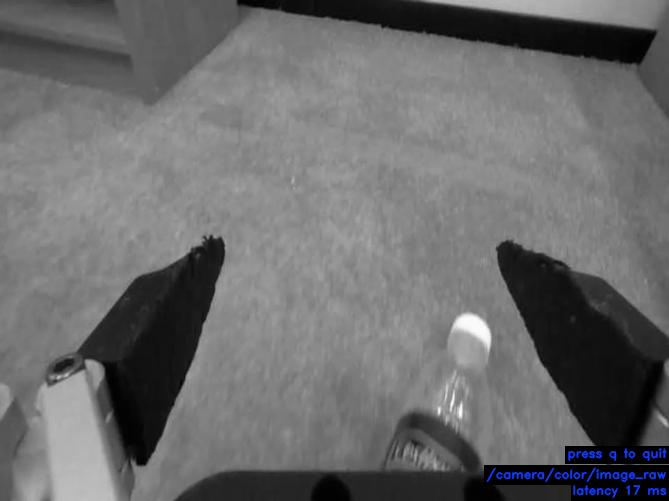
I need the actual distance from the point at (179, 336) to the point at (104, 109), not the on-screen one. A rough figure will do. 57 centimeters.
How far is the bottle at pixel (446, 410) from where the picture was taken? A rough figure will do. 22 centimeters.
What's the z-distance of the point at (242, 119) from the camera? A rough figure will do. 52 centimeters.
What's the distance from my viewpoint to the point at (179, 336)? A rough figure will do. 9 centimeters.
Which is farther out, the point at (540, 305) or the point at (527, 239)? The point at (527, 239).
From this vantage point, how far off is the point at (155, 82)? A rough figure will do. 54 centimeters.
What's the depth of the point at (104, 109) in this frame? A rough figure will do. 53 centimeters.
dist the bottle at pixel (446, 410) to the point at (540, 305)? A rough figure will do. 13 centimeters.
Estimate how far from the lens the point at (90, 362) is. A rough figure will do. 7 centimeters.
